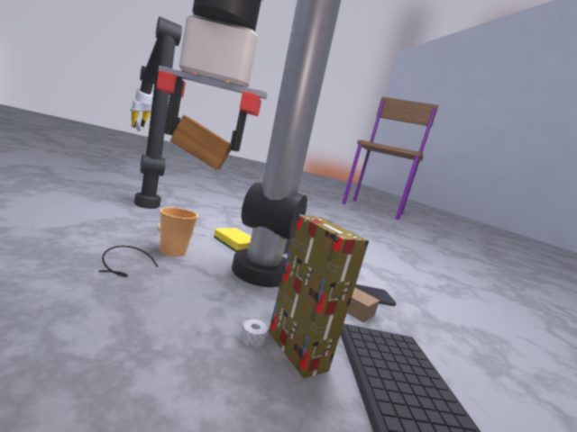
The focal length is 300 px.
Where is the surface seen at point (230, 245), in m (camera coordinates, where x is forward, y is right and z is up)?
(0.744, -0.145, -0.073)

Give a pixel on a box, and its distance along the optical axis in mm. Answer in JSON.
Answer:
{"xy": [315, 292], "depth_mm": 363}

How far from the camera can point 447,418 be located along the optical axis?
0.34 m

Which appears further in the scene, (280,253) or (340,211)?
(340,211)

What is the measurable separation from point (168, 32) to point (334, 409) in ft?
3.24

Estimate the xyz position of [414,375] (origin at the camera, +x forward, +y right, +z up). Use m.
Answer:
(0.400, 0.168, -0.214)

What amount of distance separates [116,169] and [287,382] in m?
1.38

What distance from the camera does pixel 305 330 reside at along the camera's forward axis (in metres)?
0.37

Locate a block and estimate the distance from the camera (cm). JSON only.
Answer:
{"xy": [201, 142], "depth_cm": 31.2}

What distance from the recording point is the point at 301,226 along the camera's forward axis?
398 millimetres

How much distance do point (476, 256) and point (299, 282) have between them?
1.34 metres

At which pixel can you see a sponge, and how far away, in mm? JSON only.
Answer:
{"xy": [233, 238], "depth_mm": 741}

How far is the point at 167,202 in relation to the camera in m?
1.03

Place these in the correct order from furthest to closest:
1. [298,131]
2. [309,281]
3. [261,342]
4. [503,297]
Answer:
[503,297] → [298,131] → [261,342] → [309,281]

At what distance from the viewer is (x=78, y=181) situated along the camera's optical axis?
103.1 centimetres

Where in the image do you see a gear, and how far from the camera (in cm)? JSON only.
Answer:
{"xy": [253, 333], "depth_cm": 40.2}

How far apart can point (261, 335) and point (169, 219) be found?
31.5 cm

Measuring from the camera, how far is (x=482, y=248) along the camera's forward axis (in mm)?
1679

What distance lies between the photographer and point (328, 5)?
48.4 cm

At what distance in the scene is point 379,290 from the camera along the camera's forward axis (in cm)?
68.9

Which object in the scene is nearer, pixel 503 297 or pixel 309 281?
pixel 309 281
